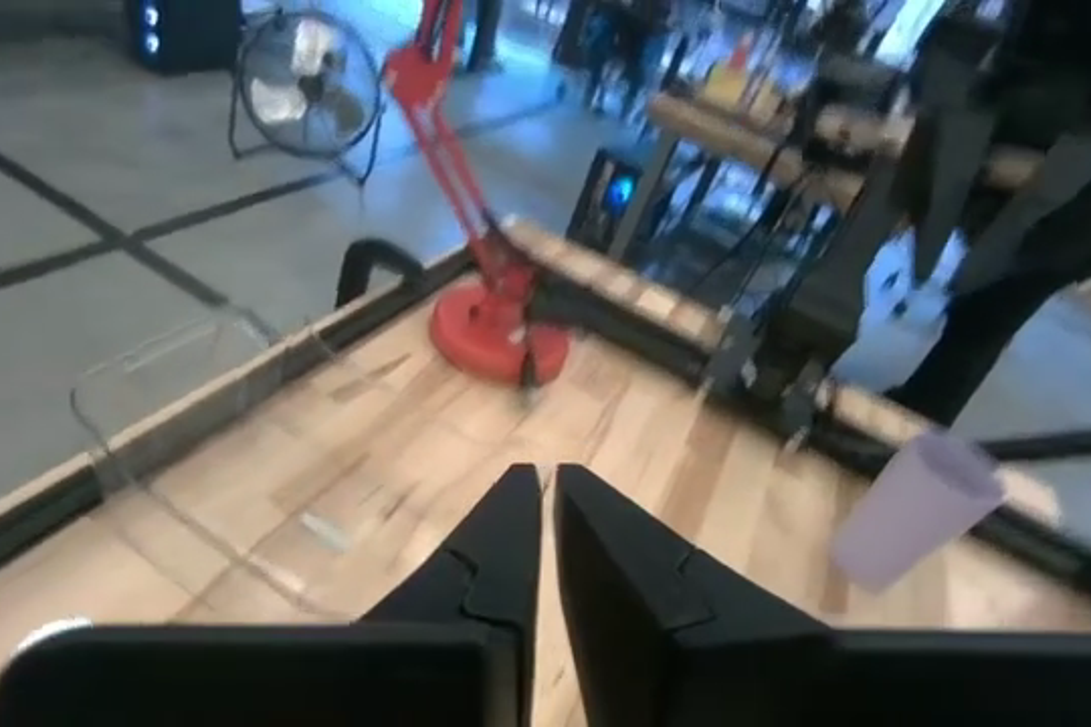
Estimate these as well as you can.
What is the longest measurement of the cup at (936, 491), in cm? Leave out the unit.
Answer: 14.8
